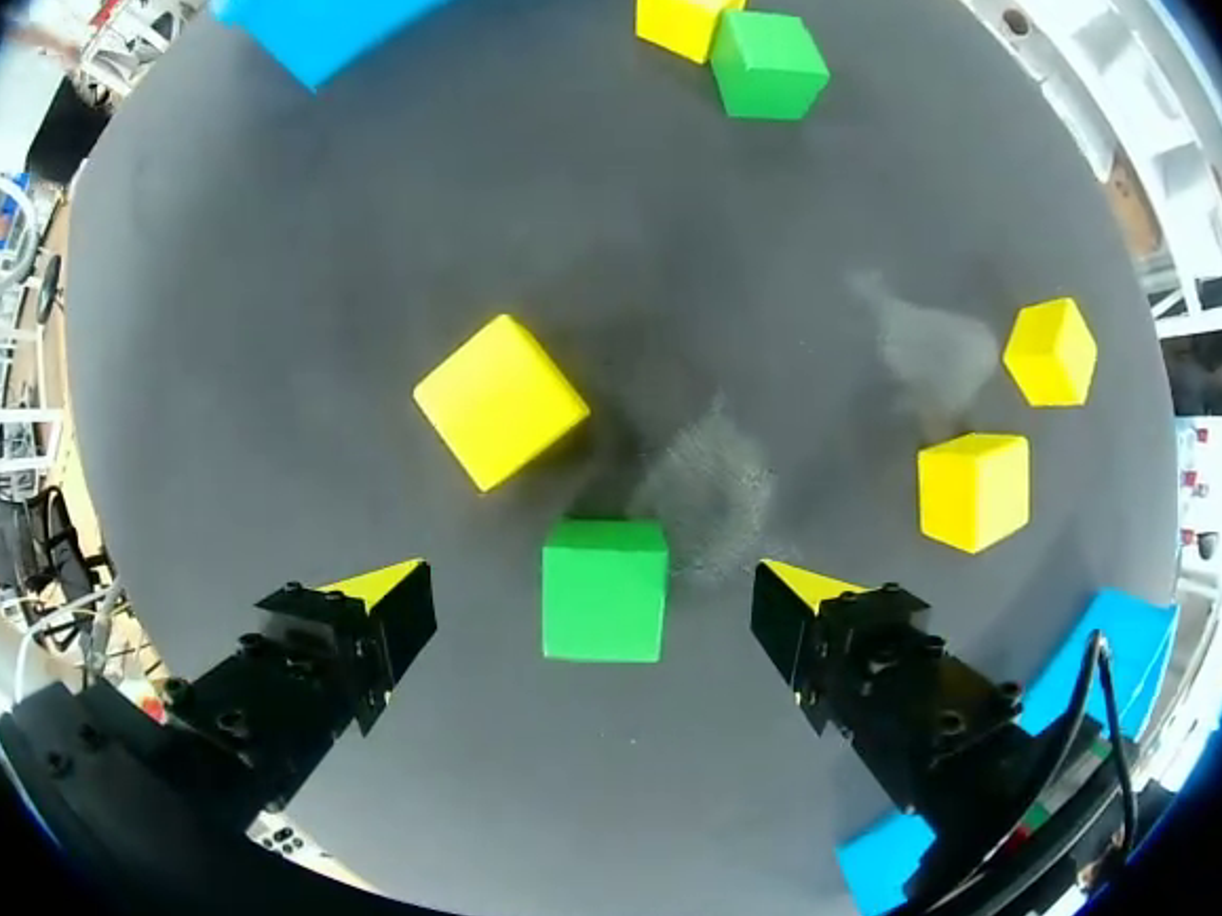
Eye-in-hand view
### How broad is the yellow cube at pixel (499, 399)? Roughly is fine.
0.03 metres.

